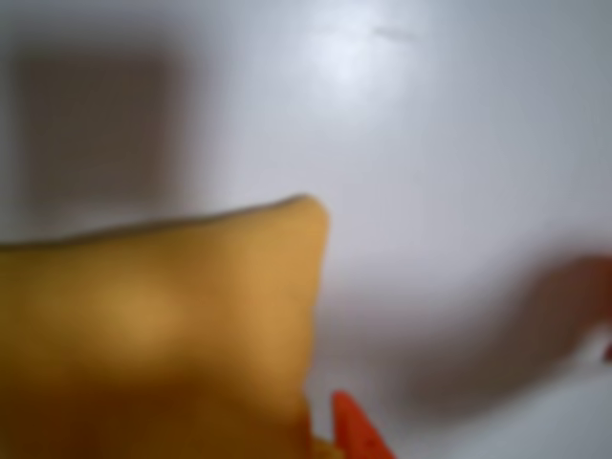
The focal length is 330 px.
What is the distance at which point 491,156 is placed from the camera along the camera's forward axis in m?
0.128

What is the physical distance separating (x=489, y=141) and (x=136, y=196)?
5.13 inches

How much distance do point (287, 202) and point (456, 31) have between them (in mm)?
80

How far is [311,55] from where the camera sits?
0.346ft

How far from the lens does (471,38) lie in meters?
0.111

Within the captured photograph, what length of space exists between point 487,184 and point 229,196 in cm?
10.1

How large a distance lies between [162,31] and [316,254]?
0.089 m

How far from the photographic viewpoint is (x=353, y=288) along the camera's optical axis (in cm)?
14.0

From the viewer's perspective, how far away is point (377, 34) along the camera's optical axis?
0.107 meters

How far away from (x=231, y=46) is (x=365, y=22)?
0.043 metres

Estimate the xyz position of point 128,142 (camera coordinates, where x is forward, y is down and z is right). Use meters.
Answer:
(0.109, -0.030, -0.057)

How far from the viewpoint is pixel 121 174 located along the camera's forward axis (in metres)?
0.113

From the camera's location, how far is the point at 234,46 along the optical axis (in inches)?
4.00

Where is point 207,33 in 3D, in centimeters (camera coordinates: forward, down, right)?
(10.0, -6.0, -2.9)

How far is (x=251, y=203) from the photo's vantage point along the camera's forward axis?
12.3cm

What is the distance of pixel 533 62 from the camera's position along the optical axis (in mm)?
117

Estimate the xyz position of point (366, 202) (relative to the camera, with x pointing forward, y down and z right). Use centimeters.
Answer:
(12.7, -1.2, 2.4)

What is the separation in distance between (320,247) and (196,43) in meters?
0.079
